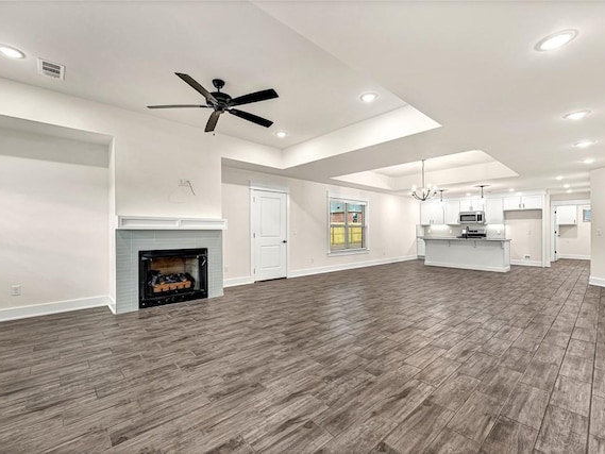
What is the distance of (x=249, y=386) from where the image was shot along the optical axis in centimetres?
209

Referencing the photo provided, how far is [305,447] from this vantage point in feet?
4.93

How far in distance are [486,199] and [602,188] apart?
3.92 metres

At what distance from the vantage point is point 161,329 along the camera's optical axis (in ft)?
10.9

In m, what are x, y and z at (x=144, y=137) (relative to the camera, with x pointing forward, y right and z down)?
(4.19, -2.49, -1.40)

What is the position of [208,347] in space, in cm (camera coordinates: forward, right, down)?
(279, -98, 125)

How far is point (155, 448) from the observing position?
149 cm

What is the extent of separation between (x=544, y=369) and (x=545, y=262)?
877 cm

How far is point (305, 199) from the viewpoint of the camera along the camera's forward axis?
24.2ft

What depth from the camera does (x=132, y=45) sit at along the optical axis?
258 centimetres

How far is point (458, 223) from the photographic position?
404 inches

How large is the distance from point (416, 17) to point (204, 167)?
3.95 metres

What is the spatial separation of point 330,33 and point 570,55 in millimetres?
1964

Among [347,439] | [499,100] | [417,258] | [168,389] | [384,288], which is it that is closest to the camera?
[347,439]

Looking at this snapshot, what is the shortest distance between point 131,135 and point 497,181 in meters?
8.51

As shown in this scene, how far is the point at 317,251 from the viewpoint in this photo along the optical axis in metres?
7.60

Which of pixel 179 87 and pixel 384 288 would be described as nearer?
pixel 179 87

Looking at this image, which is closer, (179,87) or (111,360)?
(111,360)

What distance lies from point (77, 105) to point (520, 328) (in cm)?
642

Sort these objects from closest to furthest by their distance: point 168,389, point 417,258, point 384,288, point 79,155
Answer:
point 168,389 → point 79,155 → point 384,288 → point 417,258

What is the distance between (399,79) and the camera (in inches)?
99.5

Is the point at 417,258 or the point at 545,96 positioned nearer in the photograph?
the point at 545,96

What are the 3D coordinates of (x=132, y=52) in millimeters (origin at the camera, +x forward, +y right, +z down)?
(2688, -1714, -1755)
